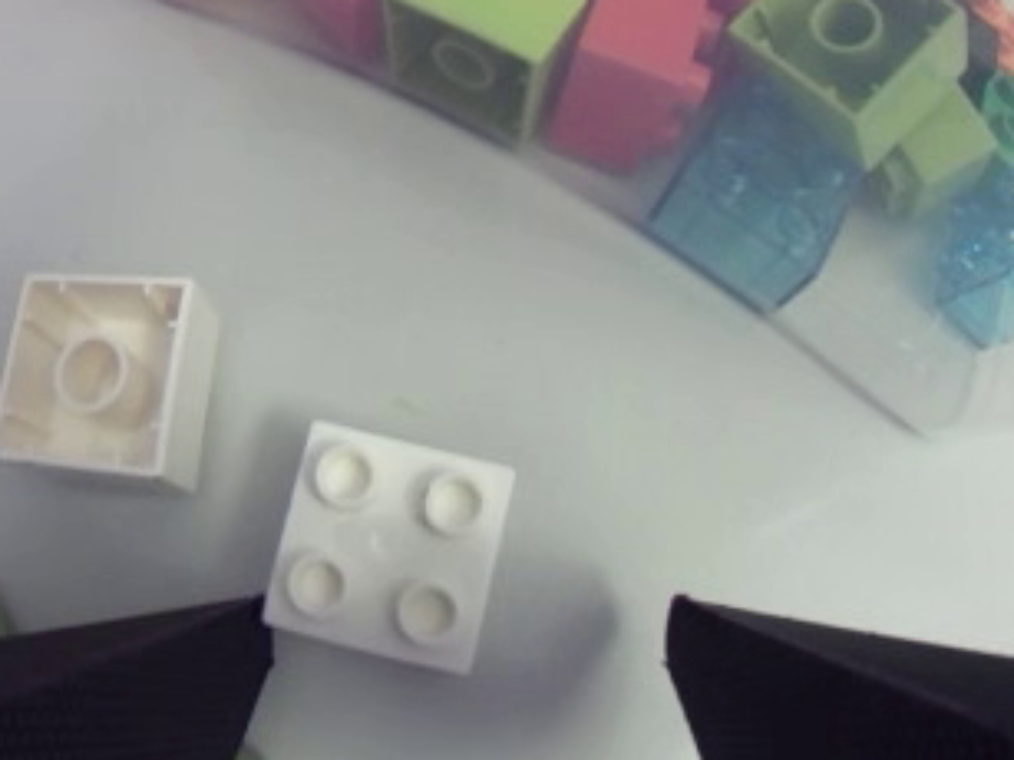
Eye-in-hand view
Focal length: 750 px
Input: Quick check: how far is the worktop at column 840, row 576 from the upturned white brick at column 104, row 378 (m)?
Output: 0.136 m
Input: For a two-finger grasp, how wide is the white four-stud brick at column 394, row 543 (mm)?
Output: 31 mm
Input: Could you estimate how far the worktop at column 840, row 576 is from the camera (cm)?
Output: 13.1 cm
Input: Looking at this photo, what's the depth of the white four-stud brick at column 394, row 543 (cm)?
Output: 10.7 cm
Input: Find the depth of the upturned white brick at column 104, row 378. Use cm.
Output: 10.8 cm
